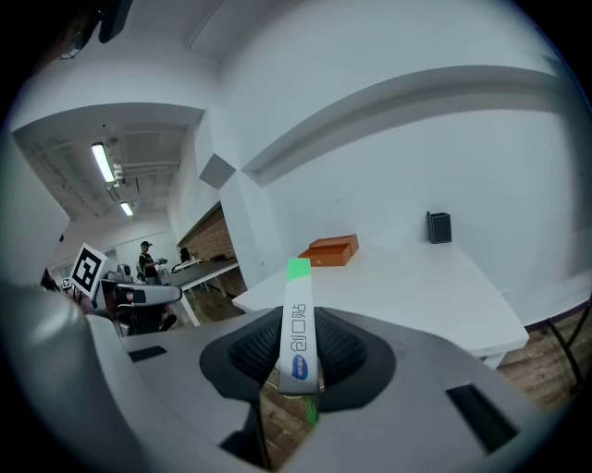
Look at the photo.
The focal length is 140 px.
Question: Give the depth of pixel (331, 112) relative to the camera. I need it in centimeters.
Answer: 57.9 centimeters

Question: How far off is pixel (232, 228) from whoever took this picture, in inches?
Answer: 49.1 inches

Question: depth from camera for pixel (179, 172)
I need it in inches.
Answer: 92.4 inches

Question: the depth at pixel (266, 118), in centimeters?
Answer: 75.5 centimeters

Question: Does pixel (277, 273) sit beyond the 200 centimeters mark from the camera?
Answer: no

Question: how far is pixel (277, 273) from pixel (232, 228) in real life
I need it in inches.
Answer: 30.5 inches

